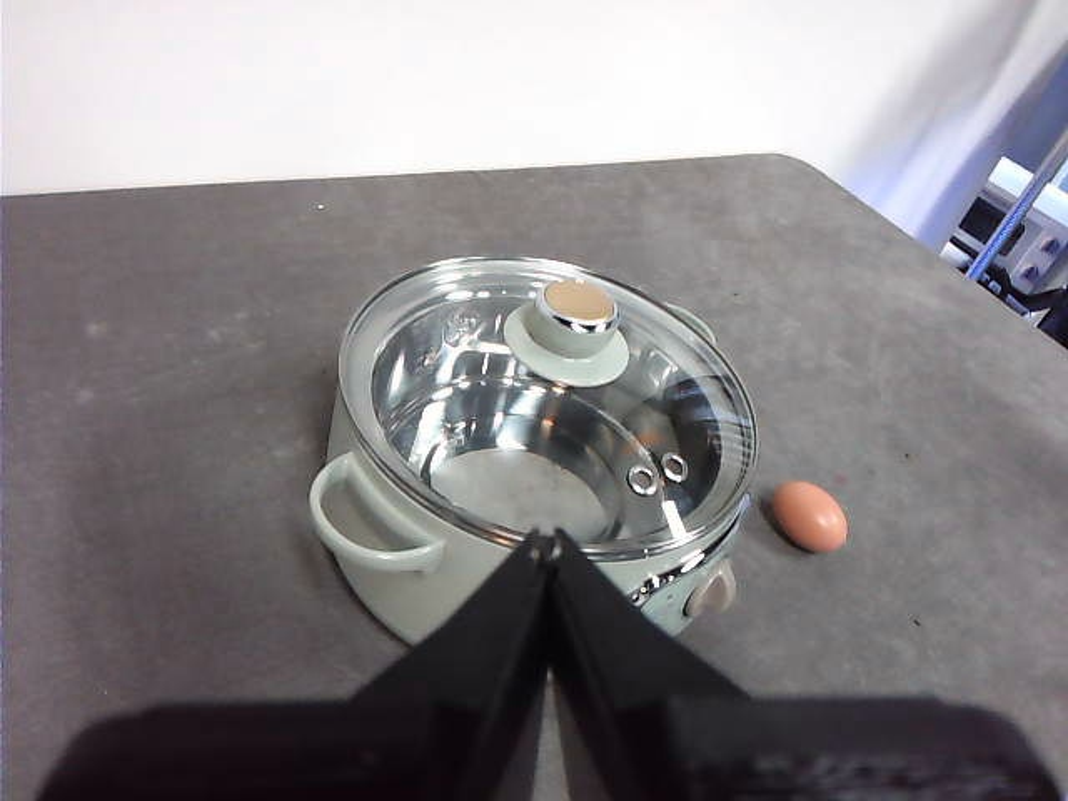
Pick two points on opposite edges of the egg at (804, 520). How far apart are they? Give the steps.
Actual size ~ 4.4 cm
Opposite edges: (789, 536), (830, 495)
Apparent size = sqrt((830 - 789)**2 + (536 - 495)**2) = 58 px
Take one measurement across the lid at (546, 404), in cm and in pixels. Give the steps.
Actual size ~ 23.9 cm
Opposite edges: (341, 372), (754, 438)
Apparent size = sqrt((754 - 341)**2 + (438 - 372)**2) = 418 px
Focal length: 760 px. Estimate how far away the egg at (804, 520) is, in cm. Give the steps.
Depth = focal length * actual size / apparent size = 760 * 4.4 / 58 = 57.7 cm
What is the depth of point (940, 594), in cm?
56.3
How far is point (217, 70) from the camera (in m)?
0.686
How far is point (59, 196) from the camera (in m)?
0.669
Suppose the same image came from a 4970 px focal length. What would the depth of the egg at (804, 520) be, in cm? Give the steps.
Depth = focal length * actual size / apparent size = 4970 * 4.4 / 58 = 377.0 cm
